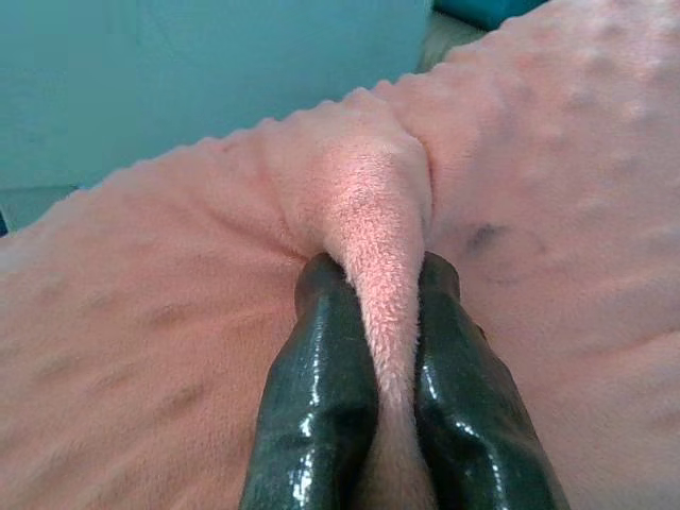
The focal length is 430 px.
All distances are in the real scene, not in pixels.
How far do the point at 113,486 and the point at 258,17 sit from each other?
234mm

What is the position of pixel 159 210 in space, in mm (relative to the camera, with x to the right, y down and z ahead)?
(-53, -13, 122)

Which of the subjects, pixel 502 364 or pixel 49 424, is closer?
pixel 502 364

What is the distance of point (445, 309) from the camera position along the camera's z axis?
0.067m

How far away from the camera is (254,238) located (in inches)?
4.40

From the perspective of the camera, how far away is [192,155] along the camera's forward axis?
0.454ft

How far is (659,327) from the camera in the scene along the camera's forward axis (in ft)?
0.313

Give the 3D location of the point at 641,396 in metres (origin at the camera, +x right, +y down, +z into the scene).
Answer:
(0.058, 0.027, 0.086)

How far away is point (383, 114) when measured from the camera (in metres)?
0.119

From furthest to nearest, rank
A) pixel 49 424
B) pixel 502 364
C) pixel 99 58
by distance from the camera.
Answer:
1. pixel 99 58
2. pixel 49 424
3. pixel 502 364

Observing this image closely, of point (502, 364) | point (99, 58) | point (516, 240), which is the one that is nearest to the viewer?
point (502, 364)

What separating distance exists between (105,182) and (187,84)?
0.127 m

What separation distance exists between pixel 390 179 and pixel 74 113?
0.213 metres

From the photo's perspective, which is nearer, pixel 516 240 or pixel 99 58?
pixel 516 240

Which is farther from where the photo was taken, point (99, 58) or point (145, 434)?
point (99, 58)

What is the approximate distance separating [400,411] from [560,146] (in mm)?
92

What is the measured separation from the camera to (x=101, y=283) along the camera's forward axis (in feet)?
0.353

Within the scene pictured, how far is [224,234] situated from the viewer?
0.375 ft

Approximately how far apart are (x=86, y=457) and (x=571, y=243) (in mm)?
113

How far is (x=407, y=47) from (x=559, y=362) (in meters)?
0.245

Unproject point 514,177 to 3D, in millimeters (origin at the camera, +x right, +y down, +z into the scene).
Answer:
(44, -21, 114)

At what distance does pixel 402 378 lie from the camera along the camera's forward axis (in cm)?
6.1

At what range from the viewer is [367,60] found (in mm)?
273
